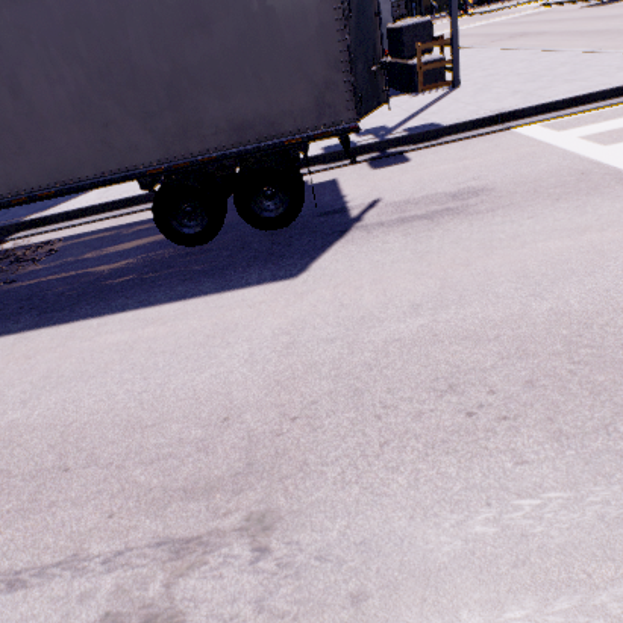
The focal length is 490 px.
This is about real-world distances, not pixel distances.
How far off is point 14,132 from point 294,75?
3938 mm

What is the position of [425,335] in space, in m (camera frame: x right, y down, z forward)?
(1.01, 0.22, 4.37)

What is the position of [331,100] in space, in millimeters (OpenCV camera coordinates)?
(259, -2868, 6680)

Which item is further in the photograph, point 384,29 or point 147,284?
point 384,29

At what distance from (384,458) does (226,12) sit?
5.73m

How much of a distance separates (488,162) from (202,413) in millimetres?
6754

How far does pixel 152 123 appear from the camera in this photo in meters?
6.68

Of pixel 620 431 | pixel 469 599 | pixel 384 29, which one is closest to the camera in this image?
pixel 469 599

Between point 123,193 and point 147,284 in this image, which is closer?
point 147,284

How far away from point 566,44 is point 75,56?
19.9 m

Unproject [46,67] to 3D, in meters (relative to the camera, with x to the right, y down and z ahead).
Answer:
(-3.46, -3.17, 6.27)

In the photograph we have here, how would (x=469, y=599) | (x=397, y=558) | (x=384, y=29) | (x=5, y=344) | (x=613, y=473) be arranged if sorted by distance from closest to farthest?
(x=469, y=599) → (x=397, y=558) → (x=613, y=473) → (x=5, y=344) → (x=384, y=29)

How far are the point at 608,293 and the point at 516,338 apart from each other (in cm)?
107

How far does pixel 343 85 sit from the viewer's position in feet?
21.6

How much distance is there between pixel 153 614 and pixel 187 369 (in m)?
2.34

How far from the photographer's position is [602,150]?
778 centimetres

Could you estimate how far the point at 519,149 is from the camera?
8.70 metres

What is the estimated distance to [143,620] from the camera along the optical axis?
2.58 metres

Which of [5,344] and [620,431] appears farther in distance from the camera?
[5,344]

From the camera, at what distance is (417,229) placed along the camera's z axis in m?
6.48

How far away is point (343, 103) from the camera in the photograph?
671 centimetres

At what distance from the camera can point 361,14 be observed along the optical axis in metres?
6.68

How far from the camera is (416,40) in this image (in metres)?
15.1
